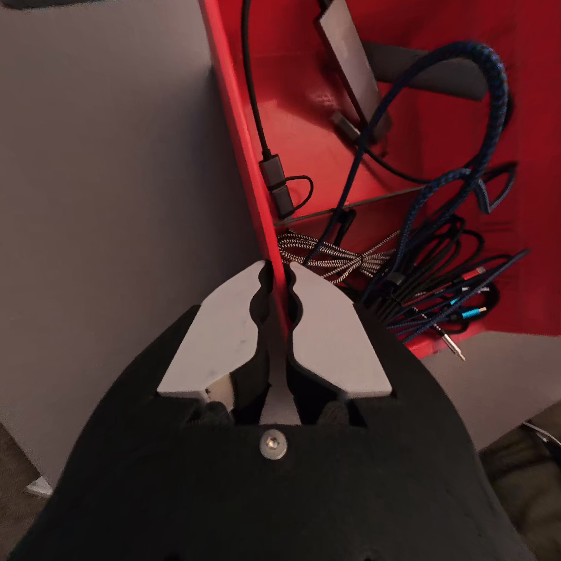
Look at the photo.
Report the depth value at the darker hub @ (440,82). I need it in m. 0.166 meters.
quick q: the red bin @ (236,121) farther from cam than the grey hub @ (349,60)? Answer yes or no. No
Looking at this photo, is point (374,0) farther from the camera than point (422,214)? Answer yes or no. No
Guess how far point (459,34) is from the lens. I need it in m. 0.175 meters from the camera.
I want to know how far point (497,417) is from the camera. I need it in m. I'd estimate 0.337 meters.
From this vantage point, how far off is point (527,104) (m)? Somewhere near 0.155 meters.
